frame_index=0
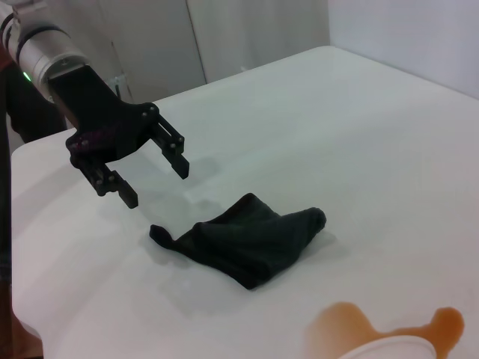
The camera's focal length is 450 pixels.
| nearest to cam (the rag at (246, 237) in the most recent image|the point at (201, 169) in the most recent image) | rag at (246, 237) in the most recent image |
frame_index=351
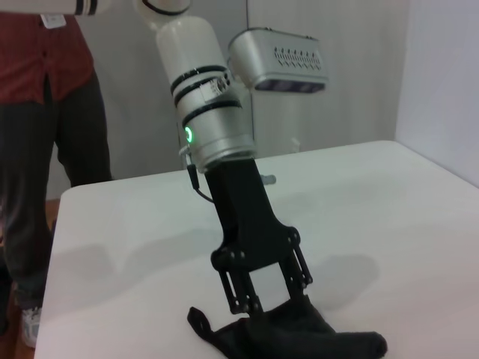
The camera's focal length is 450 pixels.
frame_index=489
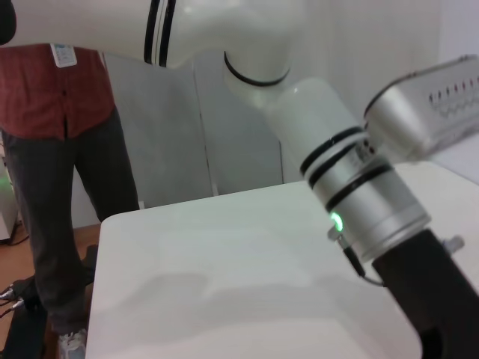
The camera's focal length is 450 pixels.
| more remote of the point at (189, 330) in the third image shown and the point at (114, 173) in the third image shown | point at (114, 173) in the third image shown |
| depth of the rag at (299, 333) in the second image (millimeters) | 385 |
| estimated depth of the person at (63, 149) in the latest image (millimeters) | 1145 |
